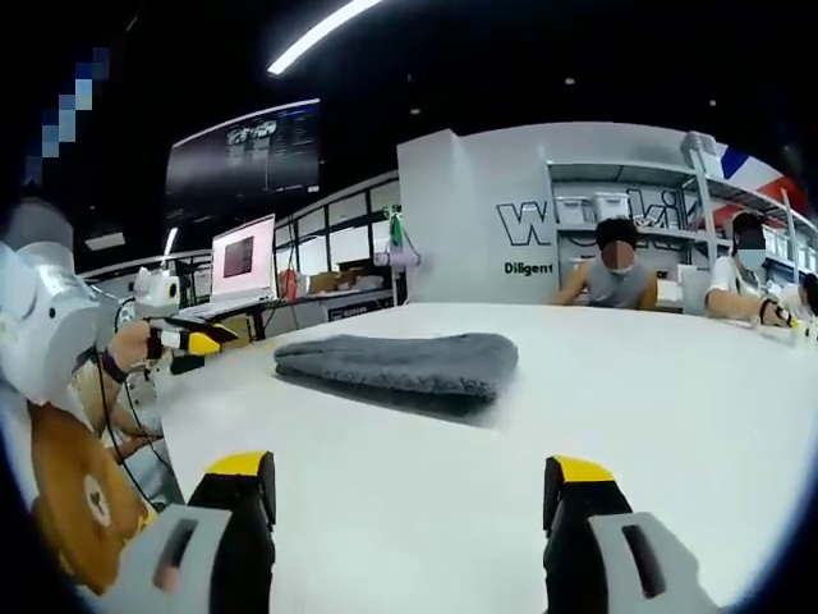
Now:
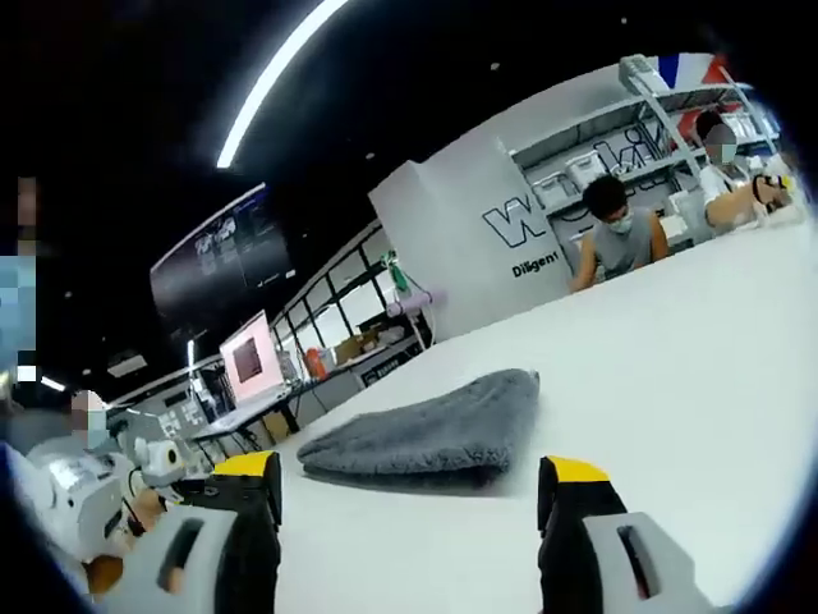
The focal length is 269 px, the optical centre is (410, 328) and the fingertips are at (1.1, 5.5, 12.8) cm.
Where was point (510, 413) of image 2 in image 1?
[500, 363]
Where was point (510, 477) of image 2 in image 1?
[491, 413]
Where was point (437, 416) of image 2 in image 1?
[427, 352]
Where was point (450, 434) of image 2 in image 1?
[442, 366]
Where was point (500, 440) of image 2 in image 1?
[491, 379]
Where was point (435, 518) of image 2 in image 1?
[417, 432]
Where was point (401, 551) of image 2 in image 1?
[385, 454]
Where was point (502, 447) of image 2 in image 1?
[493, 382]
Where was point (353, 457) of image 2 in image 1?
[338, 365]
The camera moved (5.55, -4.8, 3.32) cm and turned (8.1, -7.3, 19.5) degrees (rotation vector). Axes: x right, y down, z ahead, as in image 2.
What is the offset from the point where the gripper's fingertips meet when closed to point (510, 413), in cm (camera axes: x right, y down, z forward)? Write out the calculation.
Same point in image 1: (500, 363)
Lens distortion: too large to triangulate
Depth ≈ 25.5 cm
Right of the camera ≈ 10.3 cm
Down from the camera ≈ 8.8 cm
From the fingertips = (right, down, depth) − fingertips = (10.3, 8.8, 25.5) − (1.1, 5.5, 12.8) = (9.2, 3.3, 12.7) cm
Would the fingertips close on that exact spot? no
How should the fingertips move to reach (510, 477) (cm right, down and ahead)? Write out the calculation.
Same point in image 1: (491, 413)
Lens distortion: too large to triangulate
Depth ≈ 21.2 cm
Right of the camera ≈ 9.3 cm
Down from the camera ≈ 13.9 cm
From the fingertips = (right, down, depth) − fingertips = (9.3, 13.9, 21.2) − (1.1, 5.5, 12.8) = (8.2, 8.4, 8.4) cm
Would the fingertips close on that exact spot? no
